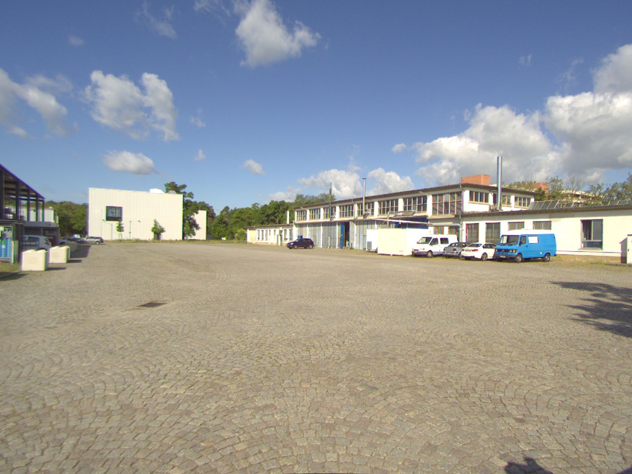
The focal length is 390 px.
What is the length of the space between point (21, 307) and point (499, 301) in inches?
453

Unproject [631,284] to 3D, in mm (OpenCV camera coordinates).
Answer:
(13080, 1896, 15760)

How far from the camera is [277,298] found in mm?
9700

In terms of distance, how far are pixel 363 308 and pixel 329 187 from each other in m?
55.0

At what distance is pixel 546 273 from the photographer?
19.0 m

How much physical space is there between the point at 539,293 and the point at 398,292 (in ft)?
16.6

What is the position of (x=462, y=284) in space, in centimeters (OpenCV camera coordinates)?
(530, 167, 1391)

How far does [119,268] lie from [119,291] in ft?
28.7

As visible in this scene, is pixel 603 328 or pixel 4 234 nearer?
pixel 603 328

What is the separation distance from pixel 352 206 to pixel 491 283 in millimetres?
44316

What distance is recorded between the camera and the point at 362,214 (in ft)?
185

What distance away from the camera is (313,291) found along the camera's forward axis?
11.2 m

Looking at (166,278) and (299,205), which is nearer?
(166,278)

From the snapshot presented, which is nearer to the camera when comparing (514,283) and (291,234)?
(514,283)

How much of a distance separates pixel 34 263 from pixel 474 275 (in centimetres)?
1948

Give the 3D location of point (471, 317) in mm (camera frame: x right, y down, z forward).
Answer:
(3211, 1603, 7955)

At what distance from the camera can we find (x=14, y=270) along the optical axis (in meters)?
16.1

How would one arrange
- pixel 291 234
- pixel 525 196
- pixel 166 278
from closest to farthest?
pixel 166 278 → pixel 525 196 → pixel 291 234

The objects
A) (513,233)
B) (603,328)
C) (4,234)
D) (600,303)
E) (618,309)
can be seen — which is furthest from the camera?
(513,233)

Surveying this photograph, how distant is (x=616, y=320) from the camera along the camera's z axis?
8.23 m

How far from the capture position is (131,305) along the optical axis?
9.73 meters

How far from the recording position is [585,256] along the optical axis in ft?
98.6

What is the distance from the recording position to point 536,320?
7.95 metres
